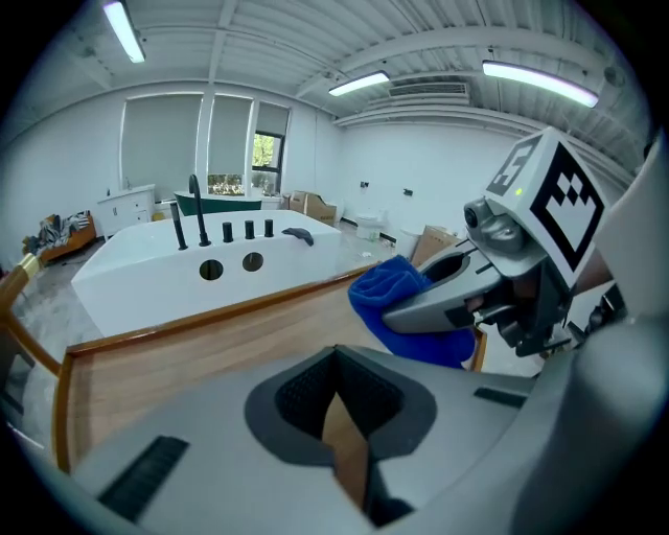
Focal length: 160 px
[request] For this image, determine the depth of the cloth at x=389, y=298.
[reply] I'd say 0.13 m.
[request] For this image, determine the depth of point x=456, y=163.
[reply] I'd say 2.02 m.
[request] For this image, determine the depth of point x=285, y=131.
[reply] I'd say 2.85 m.
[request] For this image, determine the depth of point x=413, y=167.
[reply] I'd say 2.57 m.
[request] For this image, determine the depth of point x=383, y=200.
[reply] I'd say 3.18 m.
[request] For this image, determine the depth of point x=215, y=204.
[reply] I'd say 1.67 m.
